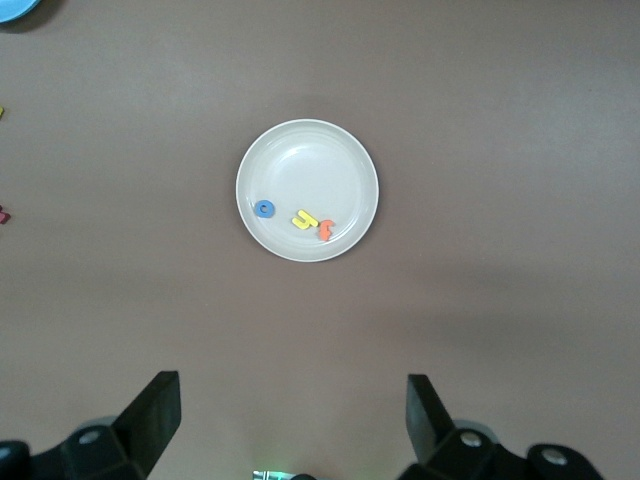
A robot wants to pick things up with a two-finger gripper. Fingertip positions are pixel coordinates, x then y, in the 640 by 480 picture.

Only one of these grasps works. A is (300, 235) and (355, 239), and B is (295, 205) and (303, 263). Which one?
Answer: B

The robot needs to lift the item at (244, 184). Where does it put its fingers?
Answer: [[305, 200], [306, 236]]

